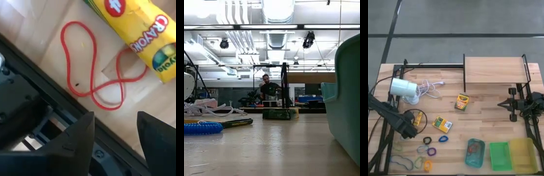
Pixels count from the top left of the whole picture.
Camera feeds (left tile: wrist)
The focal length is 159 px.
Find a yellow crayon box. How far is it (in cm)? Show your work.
Position in the image: (159, 41)
Opposite edges: (128, 45), (163, 11)
Span in the image = √((163 - 128)² + (45 - 11)²) = 49 px
True span ≈ 2.9 cm
Depth = focal length × true span / span in the image = 159 × 2.9 / 49 = 9.4 cm
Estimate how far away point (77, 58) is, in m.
0.144
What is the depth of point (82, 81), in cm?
15.3
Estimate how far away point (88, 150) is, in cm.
8.2
